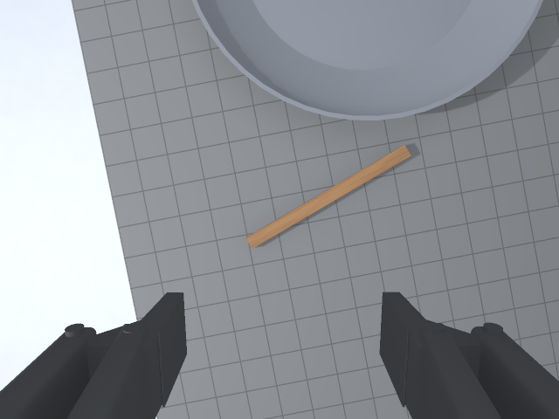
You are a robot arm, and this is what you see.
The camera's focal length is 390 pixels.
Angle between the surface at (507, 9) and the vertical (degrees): 65
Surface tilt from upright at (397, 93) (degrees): 66
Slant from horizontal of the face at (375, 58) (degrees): 0
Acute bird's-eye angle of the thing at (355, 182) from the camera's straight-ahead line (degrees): 62
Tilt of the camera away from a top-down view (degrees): 1
